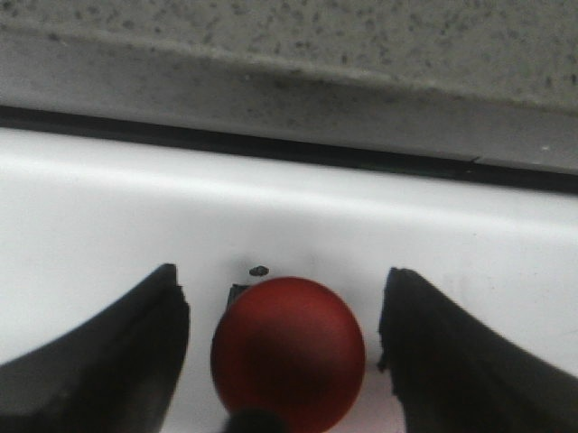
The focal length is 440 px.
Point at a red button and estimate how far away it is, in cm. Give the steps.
Location: (287, 354)
Edge pixels: (218, 327), (361, 377)
Span in the image = √((361 − 218)² + (377 − 327)²) = 151 px
Physical span ≈ 3.7 cm
Distance = focal length × physical span ÷ span in the image = 440 × 3.7 ÷ 151 = 10.8 cm
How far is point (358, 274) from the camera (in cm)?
19.2
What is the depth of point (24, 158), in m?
0.187
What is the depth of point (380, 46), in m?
0.108
